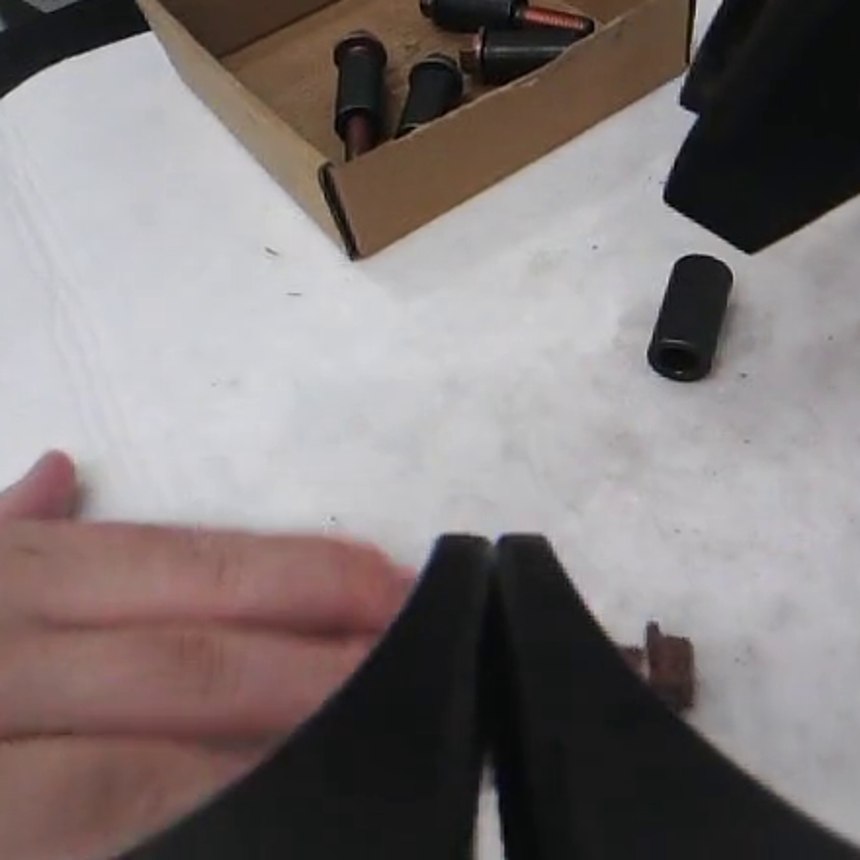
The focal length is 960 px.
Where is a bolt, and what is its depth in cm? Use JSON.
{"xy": [358, 57], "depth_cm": 36.7}
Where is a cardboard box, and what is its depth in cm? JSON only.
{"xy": [251, 18], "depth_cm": 41.1}
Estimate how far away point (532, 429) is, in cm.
26.4
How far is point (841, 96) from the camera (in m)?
0.145
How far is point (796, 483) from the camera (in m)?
0.242
